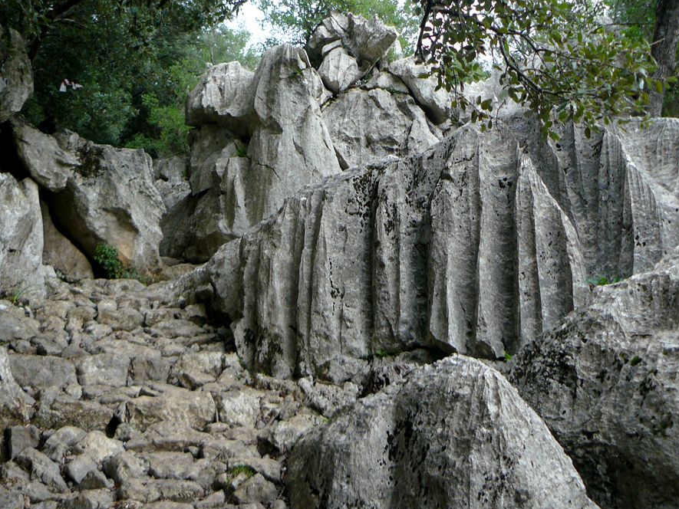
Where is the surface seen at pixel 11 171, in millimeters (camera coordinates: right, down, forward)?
(-5576, -1413, 11889)

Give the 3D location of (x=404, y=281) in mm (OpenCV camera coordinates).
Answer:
(722, 302, 7768)

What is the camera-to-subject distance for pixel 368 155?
1849cm

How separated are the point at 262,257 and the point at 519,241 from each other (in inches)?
125

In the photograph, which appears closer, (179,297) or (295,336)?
(295,336)

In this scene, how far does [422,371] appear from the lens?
482cm

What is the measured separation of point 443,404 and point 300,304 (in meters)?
3.91

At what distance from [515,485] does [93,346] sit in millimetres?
5888

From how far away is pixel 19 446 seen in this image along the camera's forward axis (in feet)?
20.0

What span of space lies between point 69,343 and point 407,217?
435cm

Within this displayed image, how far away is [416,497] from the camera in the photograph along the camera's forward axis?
4.23 metres

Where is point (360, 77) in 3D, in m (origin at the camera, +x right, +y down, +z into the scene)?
(0.60, -4.95, 19.70)

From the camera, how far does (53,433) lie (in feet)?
20.7

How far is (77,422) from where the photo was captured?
664cm

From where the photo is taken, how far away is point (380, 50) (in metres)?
19.8

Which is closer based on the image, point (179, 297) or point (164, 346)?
point (164, 346)

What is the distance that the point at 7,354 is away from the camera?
7.03 meters

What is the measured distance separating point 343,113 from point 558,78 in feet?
39.3

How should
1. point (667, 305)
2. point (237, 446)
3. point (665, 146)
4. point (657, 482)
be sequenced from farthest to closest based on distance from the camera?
point (665, 146) → point (237, 446) → point (667, 305) → point (657, 482)

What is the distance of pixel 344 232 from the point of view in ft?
27.4

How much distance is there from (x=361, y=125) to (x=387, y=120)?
0.78 meters

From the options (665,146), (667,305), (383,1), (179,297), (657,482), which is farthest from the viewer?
(383,1)

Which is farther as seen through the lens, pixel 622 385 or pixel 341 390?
pixel 341 390
